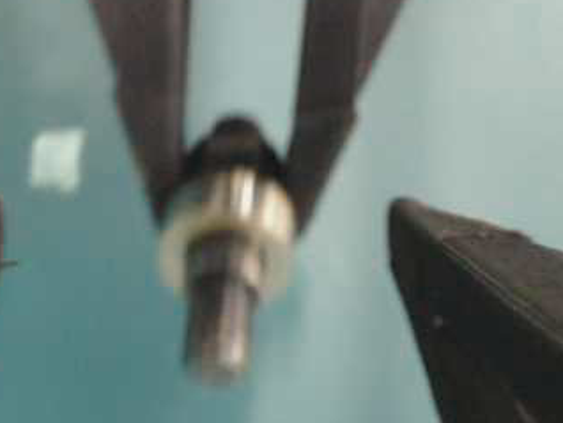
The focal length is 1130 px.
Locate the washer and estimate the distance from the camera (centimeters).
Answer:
[225, 232], 19.5 centimeters

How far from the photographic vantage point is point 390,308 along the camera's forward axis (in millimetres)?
290

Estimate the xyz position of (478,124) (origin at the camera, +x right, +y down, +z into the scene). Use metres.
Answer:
(0.055, -0.024, 0.318)

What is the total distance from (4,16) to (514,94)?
5.72 inches

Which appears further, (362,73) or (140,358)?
(140,358)

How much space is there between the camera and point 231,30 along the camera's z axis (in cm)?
31.4

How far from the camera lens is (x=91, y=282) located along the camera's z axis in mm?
276

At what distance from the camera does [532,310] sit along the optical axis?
0.374 ft

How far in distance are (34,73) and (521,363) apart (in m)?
0.207

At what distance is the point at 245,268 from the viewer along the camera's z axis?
193 millimetres

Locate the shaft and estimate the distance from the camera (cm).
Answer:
(218, 323), 18.7 cm

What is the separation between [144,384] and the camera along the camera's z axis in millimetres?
268

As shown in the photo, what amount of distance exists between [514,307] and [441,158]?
0.643 ft

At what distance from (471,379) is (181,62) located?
79mm

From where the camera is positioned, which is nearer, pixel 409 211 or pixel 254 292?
pixel 409 211

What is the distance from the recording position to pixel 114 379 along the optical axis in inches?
10.53

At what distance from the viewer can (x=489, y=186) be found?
311 millimetres

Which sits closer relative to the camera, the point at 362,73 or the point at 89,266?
the point at 362,73

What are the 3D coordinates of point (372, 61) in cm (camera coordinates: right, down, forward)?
(1.5, -2.5, 18.9)
